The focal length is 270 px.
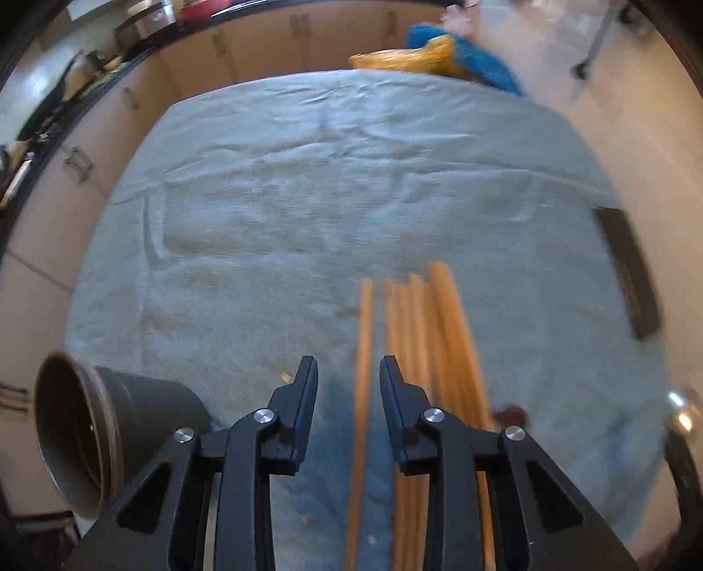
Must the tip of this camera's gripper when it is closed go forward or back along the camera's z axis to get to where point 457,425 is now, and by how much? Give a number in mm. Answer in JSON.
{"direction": "back", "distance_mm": 58}

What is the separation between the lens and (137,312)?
180 millimetres

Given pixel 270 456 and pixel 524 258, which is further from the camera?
pixel 524 258

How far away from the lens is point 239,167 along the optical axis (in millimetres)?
231

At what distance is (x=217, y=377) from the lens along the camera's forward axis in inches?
6.43

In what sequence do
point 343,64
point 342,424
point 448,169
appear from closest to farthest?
point 342,424 < point 448,169 < point 343,64

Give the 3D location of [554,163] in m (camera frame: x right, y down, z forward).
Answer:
(0.259, -0.165, 0.237)

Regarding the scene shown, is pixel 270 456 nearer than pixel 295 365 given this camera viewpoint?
Yes

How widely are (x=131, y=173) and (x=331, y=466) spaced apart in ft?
1.323

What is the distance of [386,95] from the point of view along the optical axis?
0.273 m

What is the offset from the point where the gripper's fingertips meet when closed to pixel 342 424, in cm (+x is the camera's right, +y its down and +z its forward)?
(-0.4, 4.6, 2.2)

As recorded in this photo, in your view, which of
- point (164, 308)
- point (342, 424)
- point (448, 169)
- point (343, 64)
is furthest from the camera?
point (343, 64)

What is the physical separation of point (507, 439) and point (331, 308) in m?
0.135

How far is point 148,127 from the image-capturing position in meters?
0.821

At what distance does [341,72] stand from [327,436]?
442 millimetres

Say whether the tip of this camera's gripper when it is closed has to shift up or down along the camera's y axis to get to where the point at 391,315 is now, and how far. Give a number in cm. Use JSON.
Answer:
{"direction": "up", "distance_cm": 2.1}

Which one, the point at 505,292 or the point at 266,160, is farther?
the point at 266,160

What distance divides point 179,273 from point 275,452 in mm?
183

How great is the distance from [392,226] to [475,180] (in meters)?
0.105

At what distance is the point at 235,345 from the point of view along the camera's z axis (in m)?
0.171

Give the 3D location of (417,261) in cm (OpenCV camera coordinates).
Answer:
(4.9, -2.4, 19.0)

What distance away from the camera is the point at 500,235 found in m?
0.198

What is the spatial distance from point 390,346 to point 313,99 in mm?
304

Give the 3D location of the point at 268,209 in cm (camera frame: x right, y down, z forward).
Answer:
(-6.7, -7.1, 21.0)

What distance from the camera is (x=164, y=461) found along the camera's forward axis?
0.051 m

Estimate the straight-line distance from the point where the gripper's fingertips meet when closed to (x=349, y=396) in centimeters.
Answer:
4.1

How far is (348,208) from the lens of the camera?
0.207m
